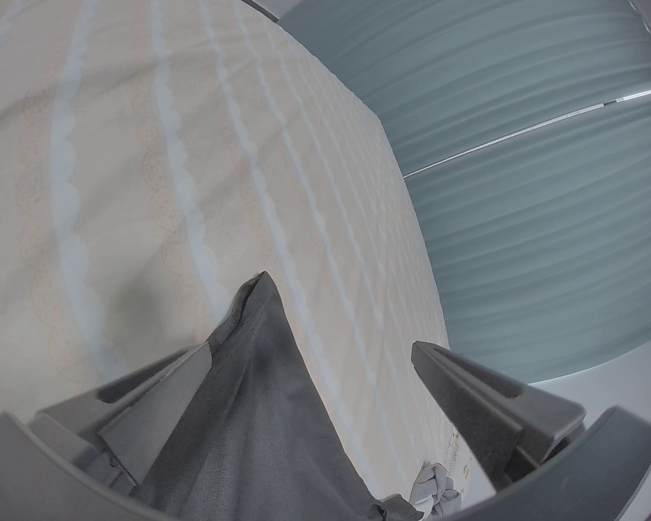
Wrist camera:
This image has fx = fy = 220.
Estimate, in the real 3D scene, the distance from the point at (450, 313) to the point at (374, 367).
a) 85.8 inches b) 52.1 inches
b
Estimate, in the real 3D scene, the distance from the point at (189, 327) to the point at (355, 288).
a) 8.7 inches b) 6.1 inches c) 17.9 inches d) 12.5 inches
a
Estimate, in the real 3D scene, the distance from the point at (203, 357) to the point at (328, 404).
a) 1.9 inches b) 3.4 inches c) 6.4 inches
c
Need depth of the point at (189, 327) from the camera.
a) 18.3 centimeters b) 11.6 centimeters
b
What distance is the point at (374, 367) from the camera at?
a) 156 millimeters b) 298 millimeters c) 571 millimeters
b
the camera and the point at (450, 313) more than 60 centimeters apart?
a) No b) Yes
b
